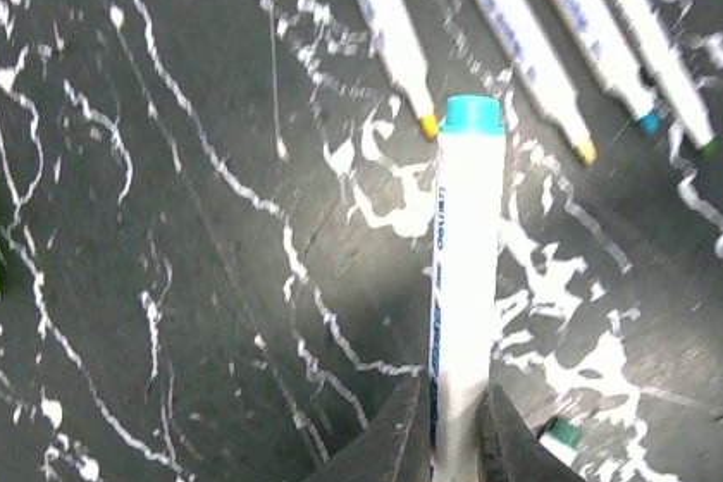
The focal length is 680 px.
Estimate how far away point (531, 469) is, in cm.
9.4
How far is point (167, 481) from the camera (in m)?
0.221
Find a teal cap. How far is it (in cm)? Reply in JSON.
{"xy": [469, 114], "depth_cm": 12.4}
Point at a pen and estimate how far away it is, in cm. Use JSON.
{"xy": [412, 67], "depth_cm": 21.6}
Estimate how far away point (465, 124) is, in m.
0.124
